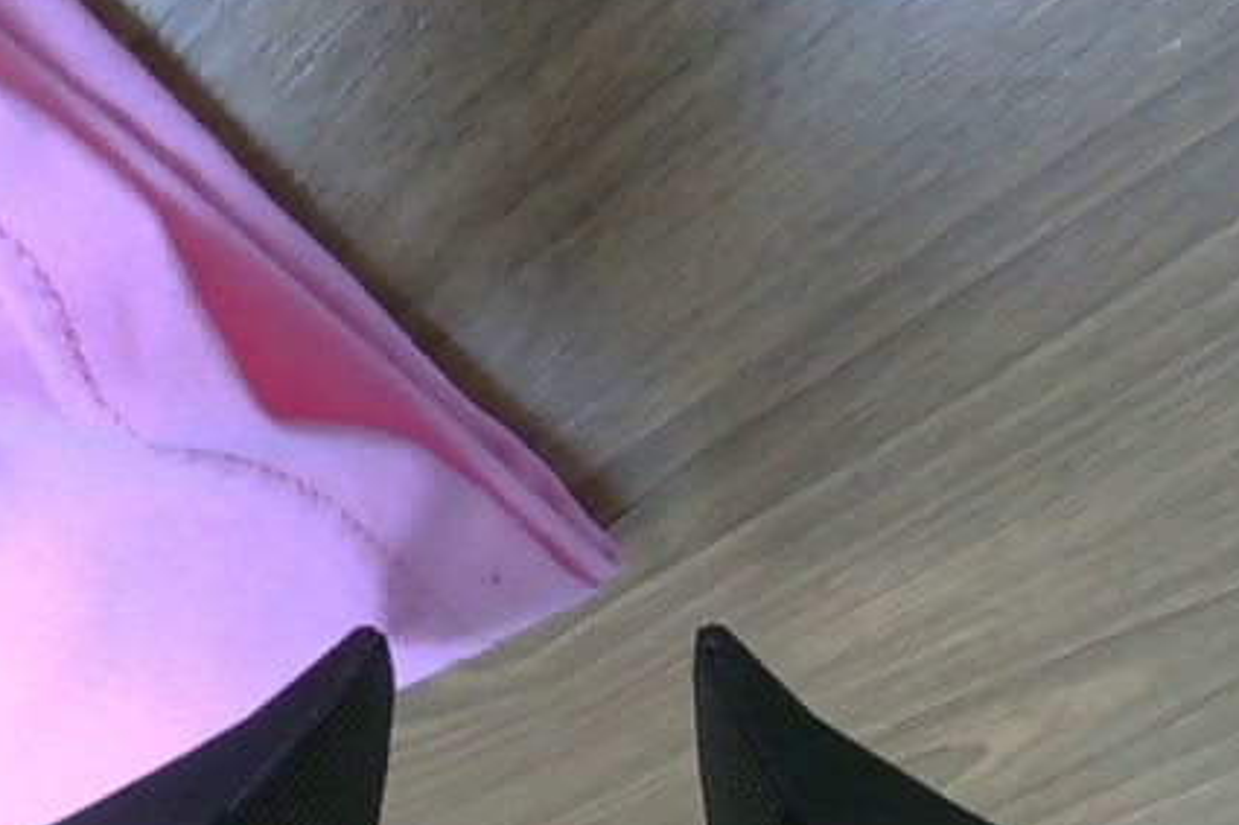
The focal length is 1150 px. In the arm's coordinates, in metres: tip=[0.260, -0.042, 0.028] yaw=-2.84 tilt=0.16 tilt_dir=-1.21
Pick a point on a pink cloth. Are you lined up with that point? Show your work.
Pink cloth: at (39, 450)
Spot straight below the gripper: (538, 597)
Error right in the picture ~ -0.061 m
Error up in the picture ~ 0.025 m
Picture right, in the arm's axes = (cos(yaw), sin(yaw)) = (cos(-2.84), sin(-2.84)) = (-0.955, -0.297)
Picture up, in the arm's axes = (-sin(yaw), cos(yaw)) = (0.297, -0.955)
Move = error right * picture right + error up * picture up = -0.061 * (-0.955, -0.297) + 0.025 * (0.297, -0.955) = (0.066, -0.006) m
Goal = tip + move = (0.260, -0.042) + (0.066, -0.006) = (0.326, -0.048) m
Distance to move = sqrt(0.066**2 + (-0.006)**2) = 0.066 m
Lined up (within 0.02 m)? 0.066 >= 0.02, so no
